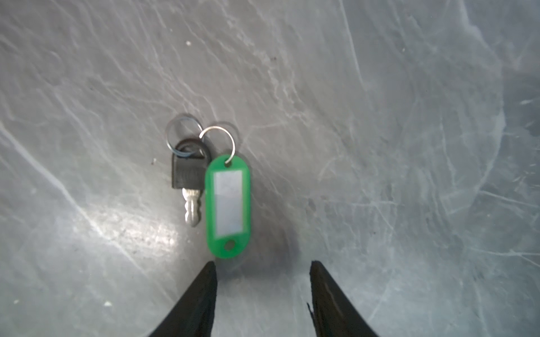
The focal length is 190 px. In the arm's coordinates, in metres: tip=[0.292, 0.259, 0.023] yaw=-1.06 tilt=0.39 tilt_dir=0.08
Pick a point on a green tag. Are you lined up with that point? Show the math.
Green tag: at (225, 180)
Spot straight below the gripper: (258, 257)
Offset right in the picture ≈ -0.016 m
Offset up in the picture ≈ 0.042 m
Picture right, in the arm's axes = (cos(yaw), sin(yaw)) = (cos(-1.06), sin(-1.06)) = (0.489, -0.872)
Picture up, in the arm's axes = (-sin(yaw), cos(yaw)) = (0.872, 0.489)
Move = offset right * picture right + offset up * picture up = -0.016 * (0.489, -0.872) + 0.042 * (0.872, 0.489) = (0.029, 0.034) m
Target = tip + move = (0.292, 0.259) + (0.029, 0.034) = (0.321, 0.293) m
Length of the move = sqrt(0.029^2 + 0.034^2) = 0.045 m
Lined up (within 0.02 m)? 0.045 >= 0.02, so no
